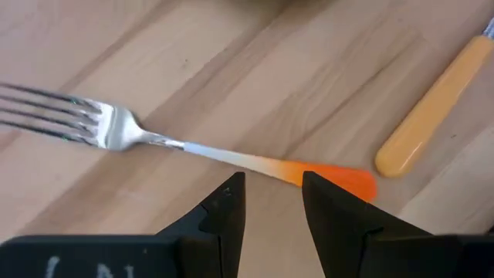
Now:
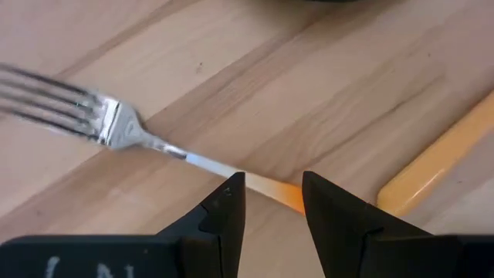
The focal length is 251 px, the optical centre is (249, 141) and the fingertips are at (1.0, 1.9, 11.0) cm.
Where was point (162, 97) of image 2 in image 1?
[155, 96]
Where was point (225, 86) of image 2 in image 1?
[211, 77]
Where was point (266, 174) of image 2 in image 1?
[263, 153]
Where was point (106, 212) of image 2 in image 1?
[116, 213]
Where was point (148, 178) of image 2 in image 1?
[152, 174]
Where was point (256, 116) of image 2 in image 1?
[245, 101]
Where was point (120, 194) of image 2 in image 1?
[126, 193]
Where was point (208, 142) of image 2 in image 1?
[204, 131]
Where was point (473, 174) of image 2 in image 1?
[466, 125]
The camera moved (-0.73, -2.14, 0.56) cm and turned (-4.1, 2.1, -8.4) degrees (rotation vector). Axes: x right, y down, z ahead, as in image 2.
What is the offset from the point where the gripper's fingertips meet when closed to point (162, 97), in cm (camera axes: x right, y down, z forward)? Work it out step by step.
In image 1: (155, 96)
Lens distortion: small
Corrected for the turn = (155, 96) rotated by (4.1, -2.1, 8.4) degrees = (152, 62)
Shift in y = 62 - 97 = -35 px
Pixels from centre = 62 - 141 = -79 px
Depth = (focal length * move down - pixels from centre * move ahead) / shift = (251 * (-2.14) - (-79) * 0.56) / (-35) = (-537.14 - (-44.24)) / (-35) = -492.9 / (-35) = 14.1 cm
Right of the camera = (x - centre x) * depth / focal length = (162 - 249) * 14.1 / 251 = -4.9 cm
Down from the camera = (y - centre y) * depth / focal length = (97 - 141) * 14.1 / 251 = -2.5 cm
From the fingertips = (right, down, depth) - fingertips = (-4.9, -2.5, 14.1) - (1.0, 1.9, 11.0) = (-5.9, -4.4, 3.1) cm
Between the fingers? no
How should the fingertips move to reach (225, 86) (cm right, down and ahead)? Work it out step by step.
In image 1: (211, 77)
Lens distortion: small
Corrected for the turn = (211, 77) rotated by (4.1, -2.1, 8.4) degrees = (212, 51)
Shift in y = 51 - 86 = -35 px
Pixels from centre = 51 - 141 = -90 px
Depth = (focal length * move down - pixels from centre * move ahead) / shift = (251 * (-2.14) - (-90) * 0.56) / (-35) = (-537.14 - (-50.4)) / (-35) = -486.74 / (-35) = 13.9 cm
Right of the camera = (x - centre x) * depth / focal length = (225 - 249) * 13.9 / 251 = -1.3 cm
Down from the camera = (y - centre y) * depth / focal length = (86 - 141) * 13.9 / 251 = -3.0 cm
From the fingertips = (right, down, depth) - fingertips = (-1.3, -3.0, 13.9) - (1.0, 1.9, 11.0) = (-2.3, -4.9, 2.9) cm
Between the fingers? no
